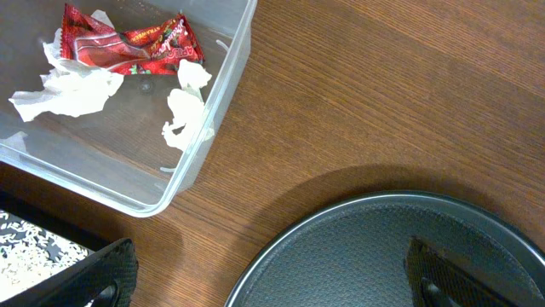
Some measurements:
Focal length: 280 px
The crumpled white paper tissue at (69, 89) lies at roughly 256 millimeters from the camera.
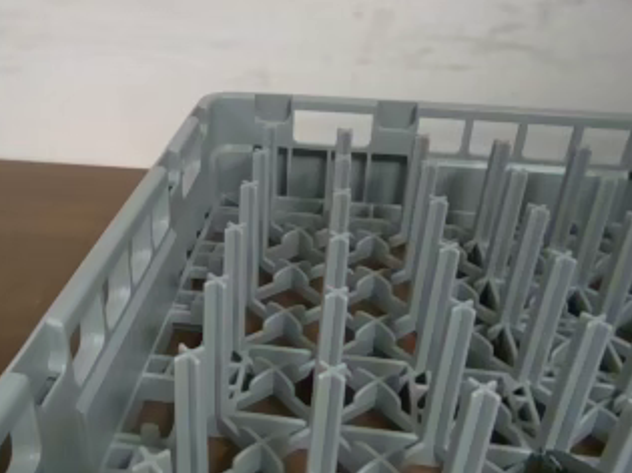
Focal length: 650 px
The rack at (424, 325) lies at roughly 360 millimeters from the camera.
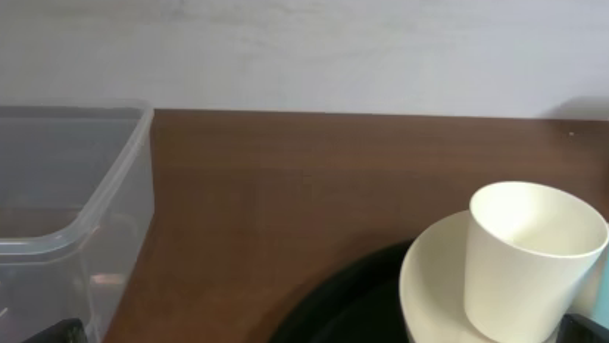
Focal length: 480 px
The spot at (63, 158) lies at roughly 408 millimeters from the camera.
